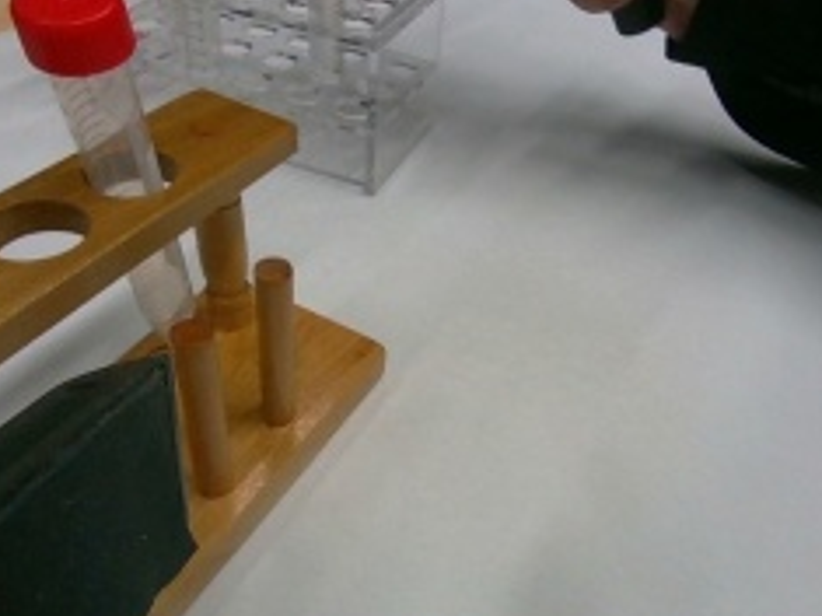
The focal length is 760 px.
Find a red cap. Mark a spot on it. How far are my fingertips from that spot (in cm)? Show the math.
Where the fingertips would meet: at (538, 405), depth ~ 11.2 cm
Red cap: at (75, 29), depth ~ 14.2 cm
Ahead = object depth - fingertip depth = 14.2 - 11.2 = 3.0 cm
Right of the fingertips ~ -8.5 cm
Down from the fingertips ~ -6.9 cm
Total distance = sqrt(ahead**2 + right**2 + down**2) = sqrt(3.0**2 + (-8.5)**2 + (-6.9)**2) = 11.4 cm
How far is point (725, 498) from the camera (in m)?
0.247
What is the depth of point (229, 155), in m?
0.198
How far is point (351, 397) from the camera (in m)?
0.246
